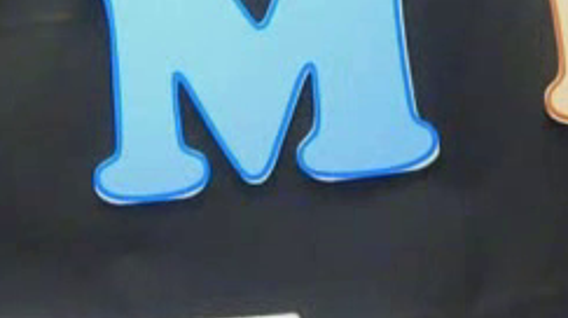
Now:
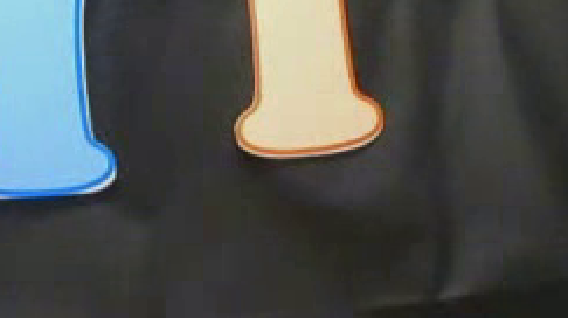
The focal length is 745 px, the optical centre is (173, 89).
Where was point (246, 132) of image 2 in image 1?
[555, 102]
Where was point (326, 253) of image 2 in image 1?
out of view
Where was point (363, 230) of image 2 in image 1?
out of view
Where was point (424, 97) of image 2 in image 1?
out of view
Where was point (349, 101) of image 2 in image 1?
out of view
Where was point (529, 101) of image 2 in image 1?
out of view
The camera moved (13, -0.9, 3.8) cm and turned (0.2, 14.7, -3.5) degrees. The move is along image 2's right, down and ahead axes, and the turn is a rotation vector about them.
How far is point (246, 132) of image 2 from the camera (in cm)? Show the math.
In image 1: (555, 102)
Lens distortion: too large to triangulate
Estimated depth ≈ 70.8 cm
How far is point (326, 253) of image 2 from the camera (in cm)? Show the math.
In image 1: out of view, so can't triangulate
Estimated depth ≈ 71.7 cm
